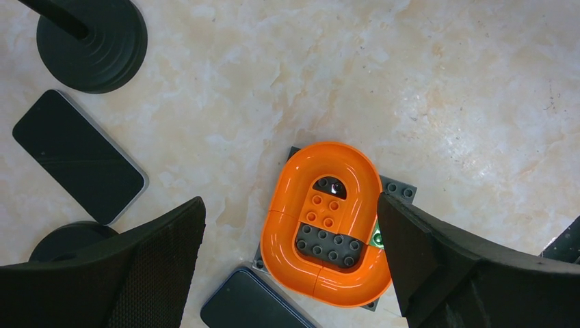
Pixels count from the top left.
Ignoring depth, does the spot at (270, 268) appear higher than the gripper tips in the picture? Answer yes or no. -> No.
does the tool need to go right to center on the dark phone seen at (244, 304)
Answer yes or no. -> No.
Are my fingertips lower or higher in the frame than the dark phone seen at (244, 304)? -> Higher.
